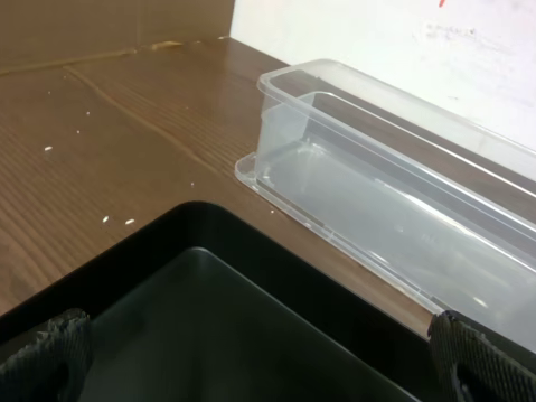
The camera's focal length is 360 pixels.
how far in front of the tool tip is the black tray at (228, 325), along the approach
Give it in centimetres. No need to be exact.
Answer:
I'd say 11 cm.
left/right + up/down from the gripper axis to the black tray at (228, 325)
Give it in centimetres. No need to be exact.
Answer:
Move 2 cm left and 11 cm down.
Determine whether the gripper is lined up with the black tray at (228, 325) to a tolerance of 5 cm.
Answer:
no
